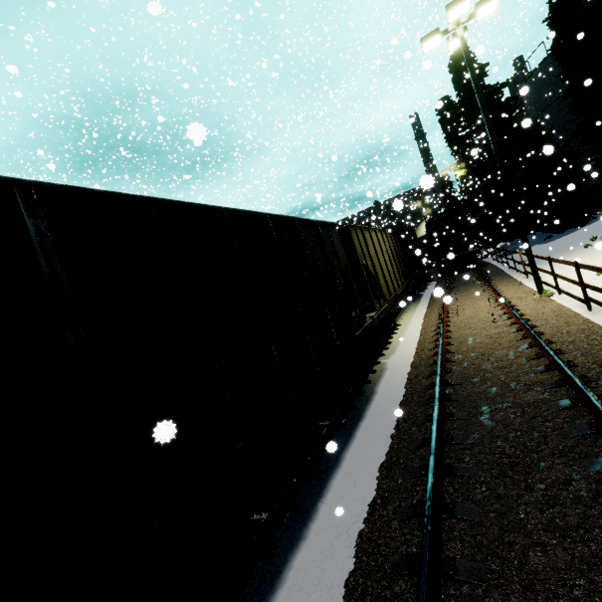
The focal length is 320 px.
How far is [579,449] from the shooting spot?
3.77 m

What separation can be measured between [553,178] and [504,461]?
24.3 metres

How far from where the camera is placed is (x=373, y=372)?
884cm

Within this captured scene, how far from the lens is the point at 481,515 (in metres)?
3.35

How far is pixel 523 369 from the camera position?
6167 mm

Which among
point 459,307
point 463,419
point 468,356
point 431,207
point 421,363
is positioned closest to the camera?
point 463,419

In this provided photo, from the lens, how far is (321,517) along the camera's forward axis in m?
4.16

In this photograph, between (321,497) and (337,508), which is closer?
(337,508)

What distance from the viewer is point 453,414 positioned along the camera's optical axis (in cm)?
538

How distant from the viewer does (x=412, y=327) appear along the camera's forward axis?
1282 centimetres

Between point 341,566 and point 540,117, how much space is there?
34.6 m

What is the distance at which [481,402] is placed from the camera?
5536 millimetres

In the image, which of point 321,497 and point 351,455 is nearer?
point 321,497

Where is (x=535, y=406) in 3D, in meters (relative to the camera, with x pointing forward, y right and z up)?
(4.89, 3.67, -1.64)

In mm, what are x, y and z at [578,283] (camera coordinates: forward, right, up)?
(8707, 7742, 495)

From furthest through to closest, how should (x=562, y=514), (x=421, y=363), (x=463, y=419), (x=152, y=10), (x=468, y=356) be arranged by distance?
(x=421, y=363), (x=468, y=356), (x=463, y=419), (x=562, y=514), (x=152, y=10)

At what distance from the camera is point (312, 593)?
3205 mm

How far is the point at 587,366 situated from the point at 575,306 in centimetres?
478

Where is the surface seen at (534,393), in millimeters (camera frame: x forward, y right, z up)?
(5242, 3918, -1544)

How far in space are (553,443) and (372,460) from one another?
2.46 m

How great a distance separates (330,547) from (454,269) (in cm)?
3080

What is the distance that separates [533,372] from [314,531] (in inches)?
192

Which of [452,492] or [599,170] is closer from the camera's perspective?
[452,492]
